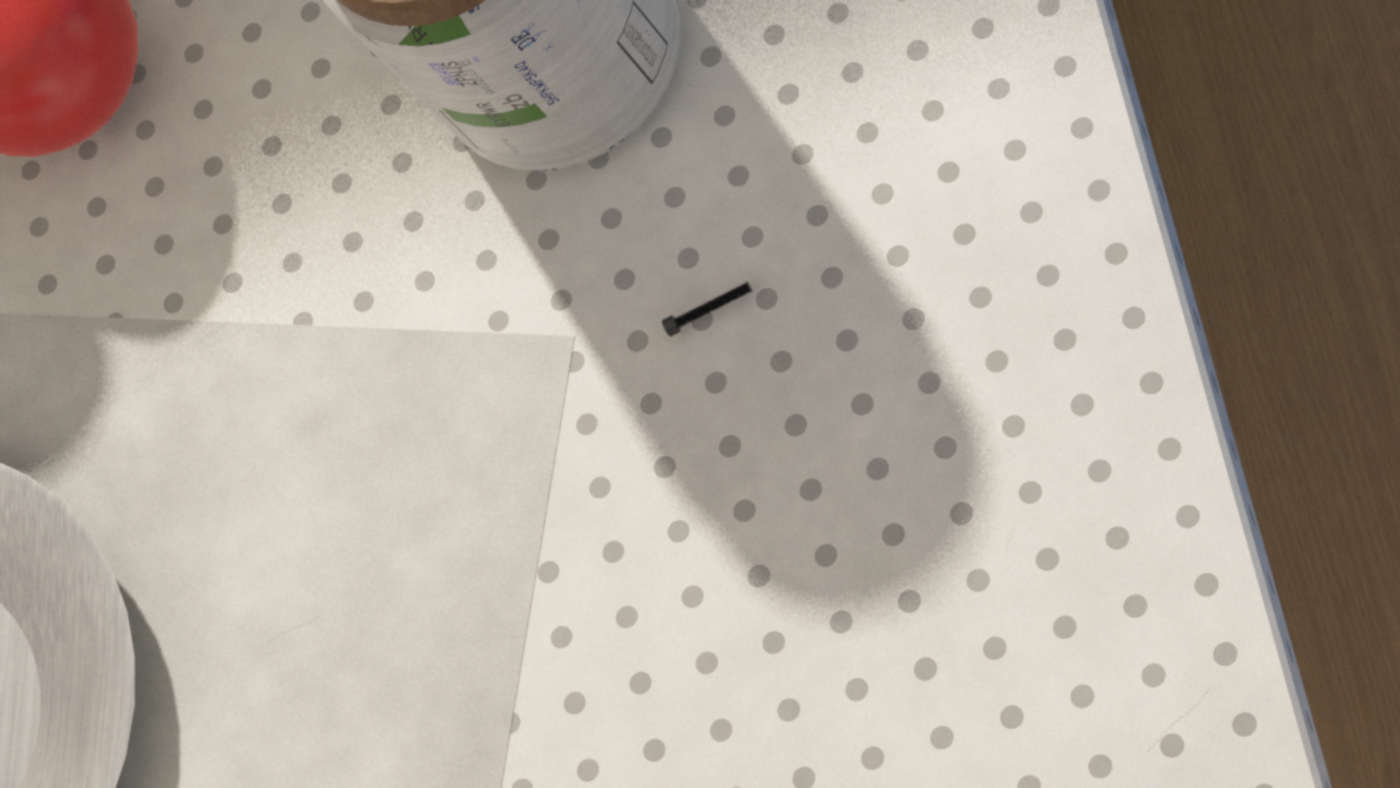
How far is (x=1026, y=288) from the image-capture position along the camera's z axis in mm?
1149

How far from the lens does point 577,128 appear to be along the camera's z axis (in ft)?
3.886

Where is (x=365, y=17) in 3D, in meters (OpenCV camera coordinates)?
(-0.101, -0.114, 1.117)

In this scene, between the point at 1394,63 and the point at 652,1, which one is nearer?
the point at 652,1

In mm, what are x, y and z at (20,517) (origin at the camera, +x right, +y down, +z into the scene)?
(-225, 41, 1223)

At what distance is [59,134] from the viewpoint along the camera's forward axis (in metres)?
1.241

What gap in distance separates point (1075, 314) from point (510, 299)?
0.620ft

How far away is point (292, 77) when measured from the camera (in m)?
1.259

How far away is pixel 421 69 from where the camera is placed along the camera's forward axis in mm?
1137

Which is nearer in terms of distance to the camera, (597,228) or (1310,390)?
(597,228)

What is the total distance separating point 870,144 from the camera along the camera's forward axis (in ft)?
3.877

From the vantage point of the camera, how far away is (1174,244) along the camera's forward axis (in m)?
1.151

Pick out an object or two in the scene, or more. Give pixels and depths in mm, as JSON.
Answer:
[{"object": "bolt", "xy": [704, 309], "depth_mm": 1177}]

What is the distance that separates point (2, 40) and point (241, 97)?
87 mm

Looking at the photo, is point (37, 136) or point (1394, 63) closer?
point (37, 136)

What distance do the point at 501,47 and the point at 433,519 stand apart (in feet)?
0.529

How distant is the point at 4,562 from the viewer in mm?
1224
